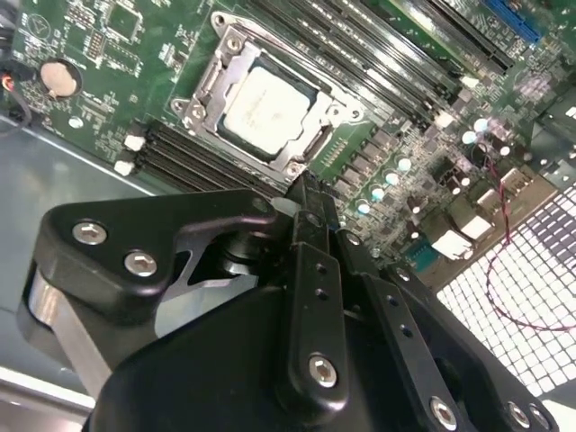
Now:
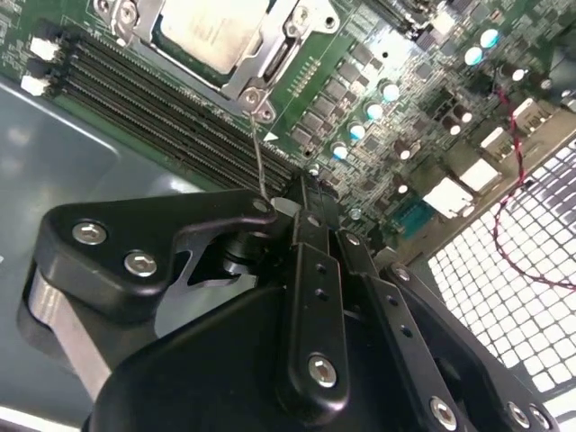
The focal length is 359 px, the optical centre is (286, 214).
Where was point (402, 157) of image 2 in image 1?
[414, 211]
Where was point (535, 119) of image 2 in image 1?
[519, 183]
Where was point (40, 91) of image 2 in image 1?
[128, 171]
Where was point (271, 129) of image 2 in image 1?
hidden
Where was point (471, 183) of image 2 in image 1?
[469, 233]
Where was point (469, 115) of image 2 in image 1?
[467, 179]
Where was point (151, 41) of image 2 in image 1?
[215, 132]
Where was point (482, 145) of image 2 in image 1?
[478, 201]
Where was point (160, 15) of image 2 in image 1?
[224, 114]
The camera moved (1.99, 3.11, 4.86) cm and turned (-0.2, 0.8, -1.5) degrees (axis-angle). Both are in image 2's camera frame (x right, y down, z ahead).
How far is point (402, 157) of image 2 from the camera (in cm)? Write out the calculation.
Match in image 1: (414, 211)
Lens distortion: small
Without the rotation = (414, 211) rotated by (0.2, -0.8, 1.5) degrees = (408, 213)
Shift in y = 213 - 157 = 56 px
Pixels from centre = 213 - 214 = -1 px
Depth = (focal length * move down - pixels from centre * move ahead) / shift = (359 * 3.11 - (-1) * 4.86) / 56 = (1116.49 - (-4.86)) / 56 = 1121.35 / 56 = 20.0 cm
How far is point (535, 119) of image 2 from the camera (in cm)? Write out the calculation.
Match in image 1: (519, 183)
Lens distortion: small
Without the rotation = (519, 183) rotated by (0.2, -0.8, 1.5) degrees = (513, 188)
Shift in y = 188 - 119 = 69 px
Pixels from centre = 188 - 214 = -26 px
Depth = (focal length * move down - pixels from centre * move ahead) / shift = (359 * 3.11 - (-26) * 4.86) / 69 = (1116.49 - (-126.36)) / 69 = 1242.85 / 69 = 18.0 cm
